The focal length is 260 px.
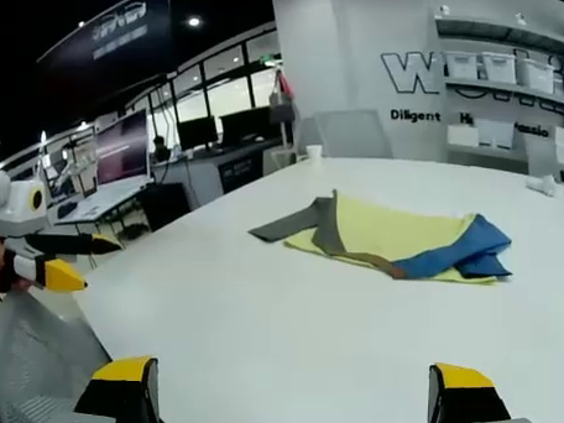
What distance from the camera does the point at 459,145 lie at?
1.699 m

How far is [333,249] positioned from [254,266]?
5.46 inches

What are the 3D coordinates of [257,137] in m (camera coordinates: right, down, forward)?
(-0.274, -0.844, 2.908)

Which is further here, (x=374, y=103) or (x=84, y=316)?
(x=374, y=103)

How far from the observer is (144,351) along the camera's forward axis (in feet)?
0.897

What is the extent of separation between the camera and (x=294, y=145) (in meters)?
2.890

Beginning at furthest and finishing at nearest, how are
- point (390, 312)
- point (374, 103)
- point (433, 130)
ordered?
1. point (374, 103)
2. point (433, 130)
3. point (390, 312)

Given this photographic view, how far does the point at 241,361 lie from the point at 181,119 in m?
5.513

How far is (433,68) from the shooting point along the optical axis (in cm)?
201.9

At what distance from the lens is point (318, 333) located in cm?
27.5

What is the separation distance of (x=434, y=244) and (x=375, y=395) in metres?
0.294

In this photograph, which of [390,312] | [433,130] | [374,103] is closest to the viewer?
[390,312]

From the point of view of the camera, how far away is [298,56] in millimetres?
2531

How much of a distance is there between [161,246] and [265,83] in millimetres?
3689

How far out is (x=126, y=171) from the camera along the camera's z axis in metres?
0.761

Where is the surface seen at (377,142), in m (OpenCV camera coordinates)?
(0.553, -0.414, 1.431)

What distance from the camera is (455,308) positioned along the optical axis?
25.9 centimetres

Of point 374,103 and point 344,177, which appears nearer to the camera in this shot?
point 344,177

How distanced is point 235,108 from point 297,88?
1749mm

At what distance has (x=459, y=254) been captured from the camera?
13.32 inches

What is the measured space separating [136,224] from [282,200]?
326.1 centimetres

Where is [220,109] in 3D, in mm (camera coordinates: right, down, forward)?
(-1067, -1816, 4292)

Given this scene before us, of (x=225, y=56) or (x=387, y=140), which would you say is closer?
(x=387, y=140)
